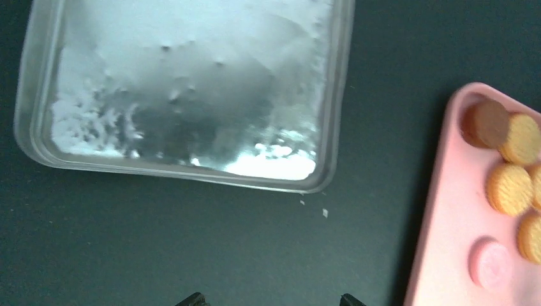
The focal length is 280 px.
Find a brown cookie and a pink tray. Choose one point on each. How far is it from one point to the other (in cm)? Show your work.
Brown cookie: pixel (485, 119), depth ~ 23.4 cm
Pink tray: pixel (462, 222), depth ~ 24.4 cm
Gap across the image ~ 9.1 cm
Depth gap = 24.4 - 23.4 = 1.0 cm
Distance = sqrt(gap across the image**2 + depth gap**2) = sqrt(9.1**2 + 1.0**2) = 9.2 cm
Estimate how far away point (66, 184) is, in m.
0.158
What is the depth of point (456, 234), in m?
0.241
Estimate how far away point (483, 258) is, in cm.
24.3
